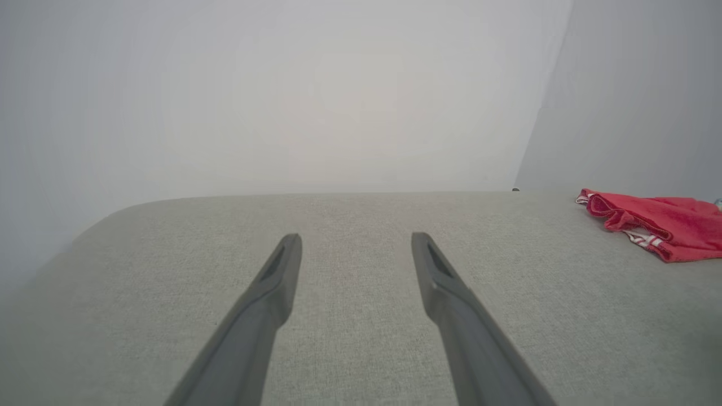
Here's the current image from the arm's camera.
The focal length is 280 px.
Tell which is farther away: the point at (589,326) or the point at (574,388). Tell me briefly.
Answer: The point at (589,326) is the more distant one.
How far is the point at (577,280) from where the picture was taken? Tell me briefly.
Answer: Estimated at 29.7 centimetres.
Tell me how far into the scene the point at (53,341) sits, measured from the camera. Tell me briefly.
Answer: Around 21.9 centimetres.
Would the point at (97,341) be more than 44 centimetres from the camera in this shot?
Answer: Nope
